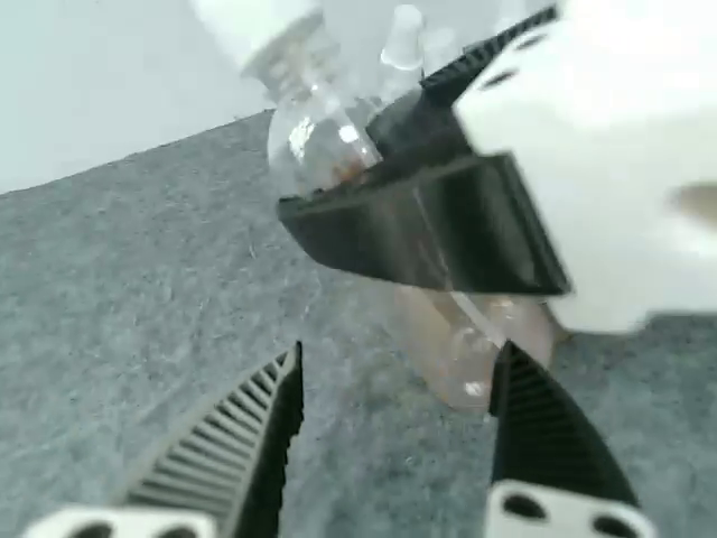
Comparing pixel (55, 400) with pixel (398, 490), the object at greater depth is pixel (55, 400).
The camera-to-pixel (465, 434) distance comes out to 23.5 centimetres.
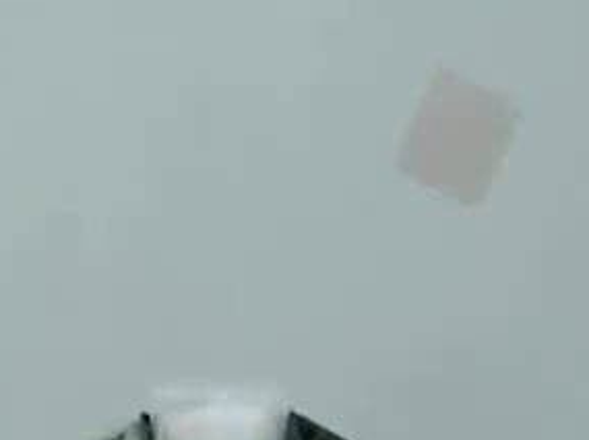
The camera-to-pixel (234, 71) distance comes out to 44.2 centimetres.
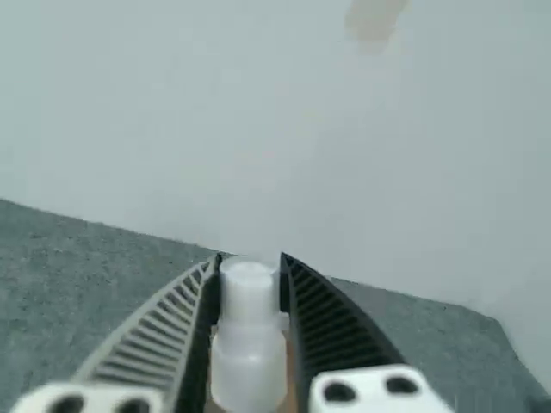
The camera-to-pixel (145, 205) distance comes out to 56.2 centimetres.
